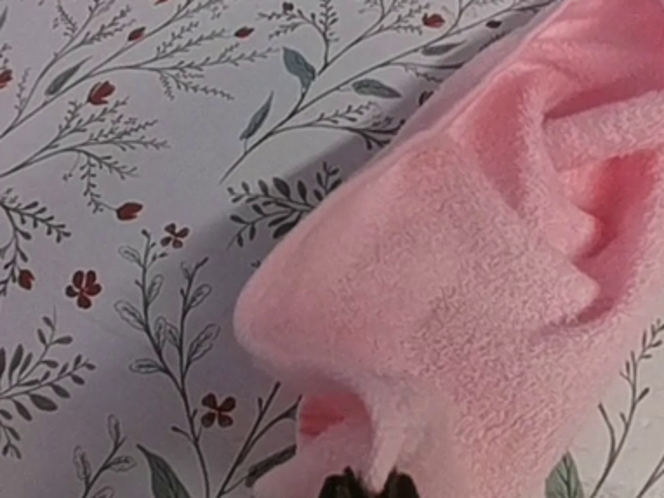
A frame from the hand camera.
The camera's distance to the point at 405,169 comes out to 199 millimeters.
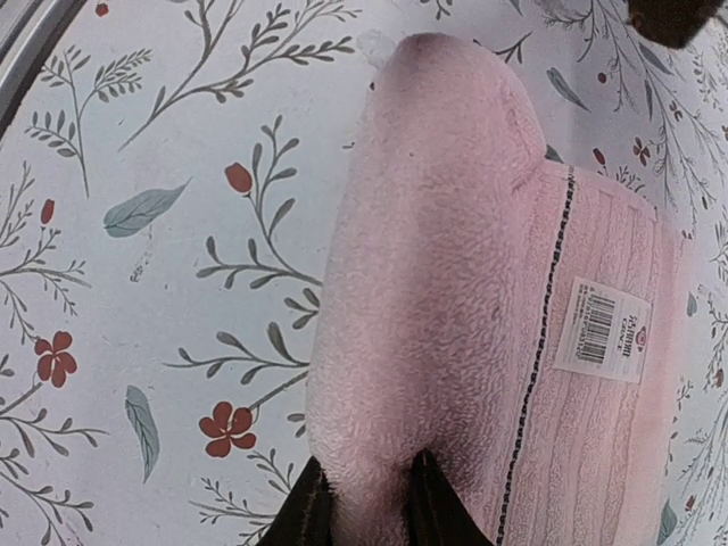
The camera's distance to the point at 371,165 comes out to 83 millimeters.
